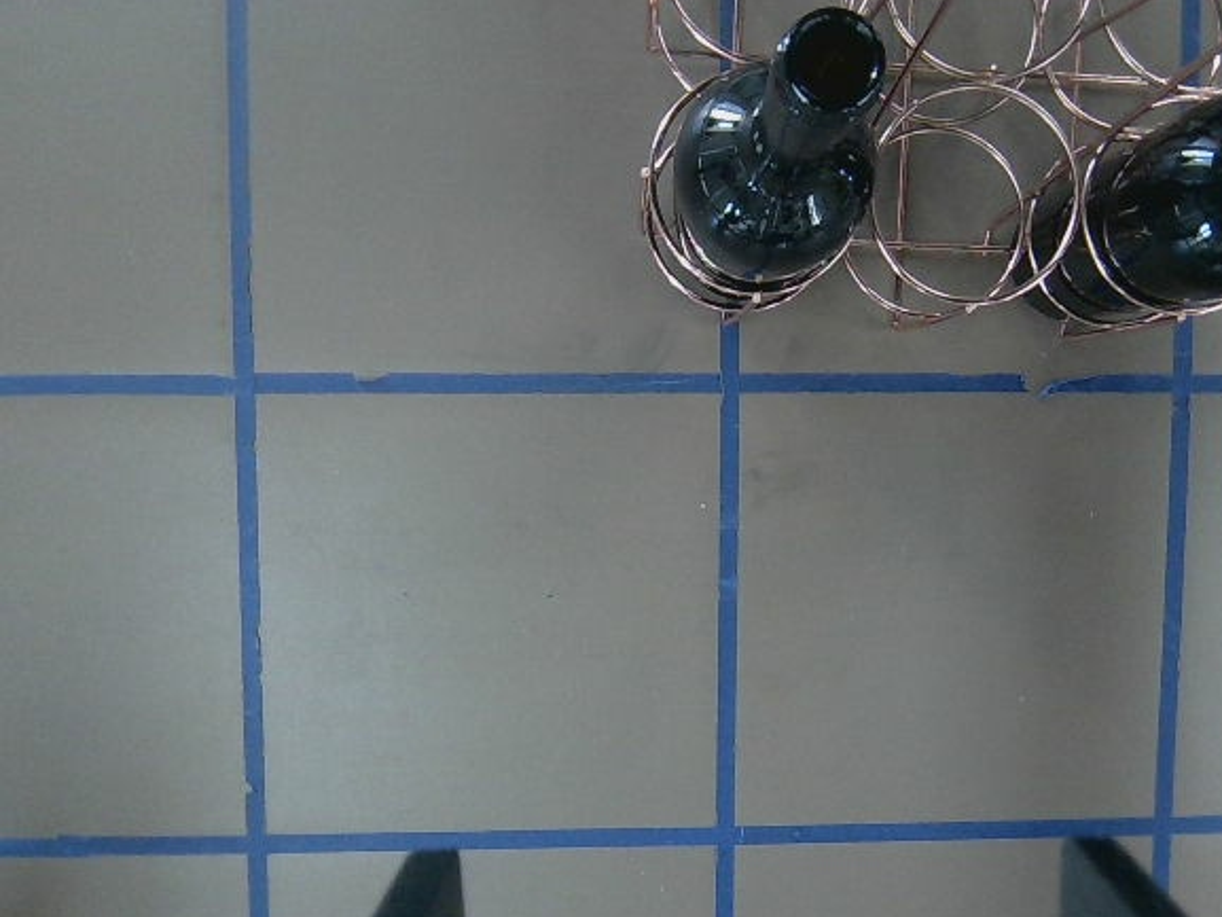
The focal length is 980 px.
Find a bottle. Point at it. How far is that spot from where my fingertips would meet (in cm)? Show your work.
Where the fingertips would meet: pixel (756, 863), depth ≈ 16.0 cm
Bottle: pixel (774, 157), depth ≈ 30.1 cm
Forward = object depth − fingertip depth = 30.1 − 16.0 = 14.1 cm
Right of the fingertips ≈ 1.5 cm
Down from the fingertips ≈ -16.4 cm
Distance = √(forward² + right² + down²) = √(14.1² + 1.5² + (-16.4)²) = 21.7 cm
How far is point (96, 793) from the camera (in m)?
0.50
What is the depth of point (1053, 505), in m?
0.51
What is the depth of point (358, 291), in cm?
48.8
